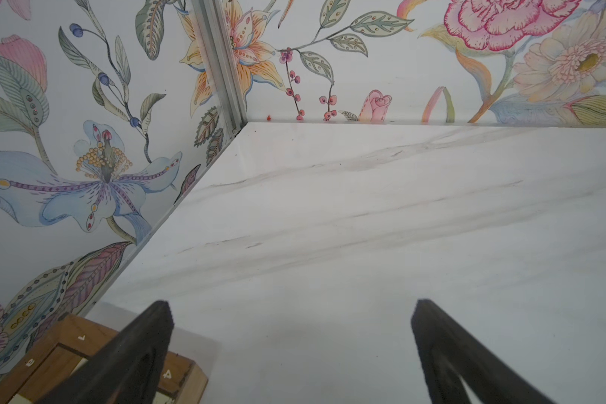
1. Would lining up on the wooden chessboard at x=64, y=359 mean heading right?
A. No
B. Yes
A
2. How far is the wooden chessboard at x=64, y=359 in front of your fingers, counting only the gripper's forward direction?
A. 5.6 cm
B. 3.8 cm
B
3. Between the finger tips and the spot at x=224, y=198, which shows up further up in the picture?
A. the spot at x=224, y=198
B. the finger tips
A
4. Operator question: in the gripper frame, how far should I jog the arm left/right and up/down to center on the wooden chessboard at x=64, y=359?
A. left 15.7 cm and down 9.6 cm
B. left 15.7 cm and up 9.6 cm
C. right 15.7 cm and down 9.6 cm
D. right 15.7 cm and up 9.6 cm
A
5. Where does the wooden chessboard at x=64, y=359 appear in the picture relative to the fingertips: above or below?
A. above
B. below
B
